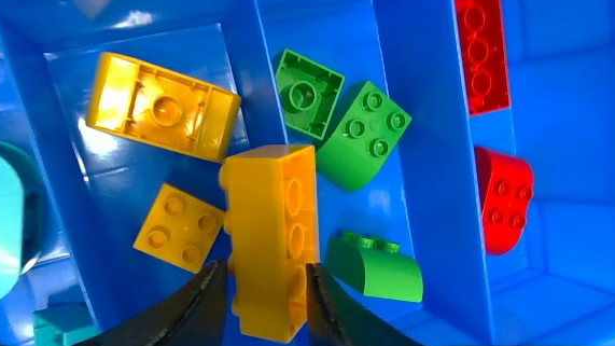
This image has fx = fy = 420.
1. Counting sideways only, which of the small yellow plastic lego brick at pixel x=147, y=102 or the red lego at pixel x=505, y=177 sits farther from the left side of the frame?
The red lego
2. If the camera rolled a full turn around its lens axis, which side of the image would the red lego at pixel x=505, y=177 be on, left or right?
Right
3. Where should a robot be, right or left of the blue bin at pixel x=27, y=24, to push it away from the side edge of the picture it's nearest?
Left
